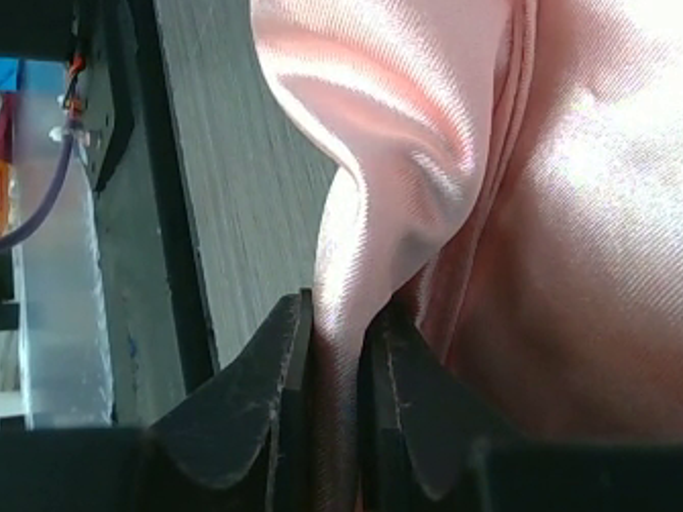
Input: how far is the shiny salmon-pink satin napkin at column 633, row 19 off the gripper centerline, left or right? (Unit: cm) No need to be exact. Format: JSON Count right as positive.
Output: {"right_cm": 4}
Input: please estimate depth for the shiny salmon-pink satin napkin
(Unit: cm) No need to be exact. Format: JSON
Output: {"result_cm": 10}
